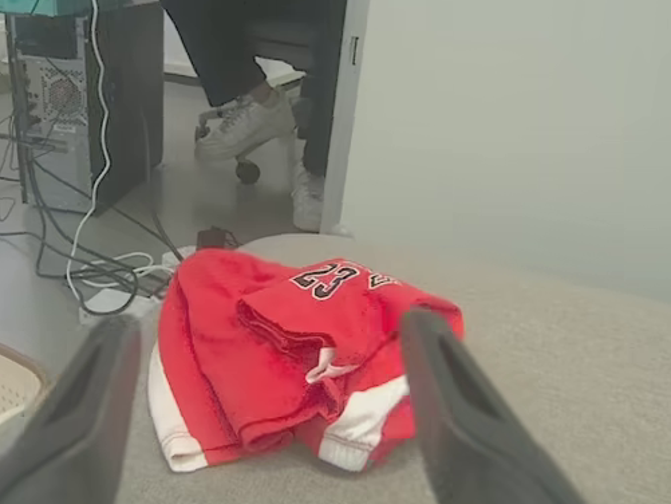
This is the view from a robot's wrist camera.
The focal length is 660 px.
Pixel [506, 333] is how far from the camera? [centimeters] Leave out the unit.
46.0
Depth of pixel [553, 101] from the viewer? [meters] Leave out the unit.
0.825
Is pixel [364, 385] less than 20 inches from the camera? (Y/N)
Y
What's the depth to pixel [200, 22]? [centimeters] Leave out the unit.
167.4
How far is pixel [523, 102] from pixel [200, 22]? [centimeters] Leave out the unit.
108.7
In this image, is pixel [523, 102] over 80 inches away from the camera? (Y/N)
N
